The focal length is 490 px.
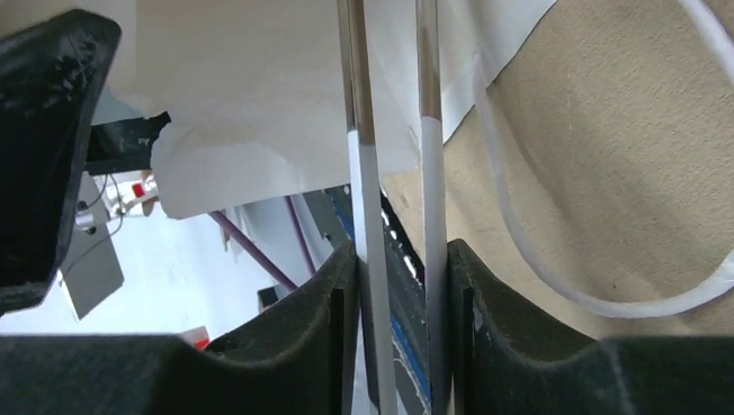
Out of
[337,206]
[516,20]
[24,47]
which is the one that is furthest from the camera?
[337,206]

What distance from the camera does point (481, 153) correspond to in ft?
0.61

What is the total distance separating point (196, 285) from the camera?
2.79 m

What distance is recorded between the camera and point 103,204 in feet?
3.98

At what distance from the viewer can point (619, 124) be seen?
12.3 cm

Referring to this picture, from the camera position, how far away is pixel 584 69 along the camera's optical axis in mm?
128

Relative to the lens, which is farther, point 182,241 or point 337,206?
point 182,241

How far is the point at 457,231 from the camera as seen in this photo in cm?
21.9

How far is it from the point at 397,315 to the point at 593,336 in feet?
0.56

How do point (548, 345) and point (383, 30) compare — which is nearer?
point (548, 345)

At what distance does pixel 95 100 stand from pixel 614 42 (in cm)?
14.3

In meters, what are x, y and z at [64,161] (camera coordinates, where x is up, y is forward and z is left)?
(0.013, 0.147, 0.087)

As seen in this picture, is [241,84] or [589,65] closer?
[589,65]

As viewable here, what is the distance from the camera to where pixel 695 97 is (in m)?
0.10

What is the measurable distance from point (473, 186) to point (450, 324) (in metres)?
0.09

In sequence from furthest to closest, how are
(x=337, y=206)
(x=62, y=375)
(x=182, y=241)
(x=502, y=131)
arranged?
(x=182, y=241) > (x=337, y=206) > (x=502, y=131) > (x=62, y=375)

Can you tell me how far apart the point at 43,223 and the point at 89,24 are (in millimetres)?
60

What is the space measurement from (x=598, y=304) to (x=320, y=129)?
5.03 inches

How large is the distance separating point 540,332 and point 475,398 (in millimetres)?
15

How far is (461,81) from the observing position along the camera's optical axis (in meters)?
0.18

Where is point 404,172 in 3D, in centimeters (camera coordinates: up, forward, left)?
(1.8, 25.5, -2.0)

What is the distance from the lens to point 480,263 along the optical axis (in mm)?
118

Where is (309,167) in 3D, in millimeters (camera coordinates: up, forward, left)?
(18, 213, 25)
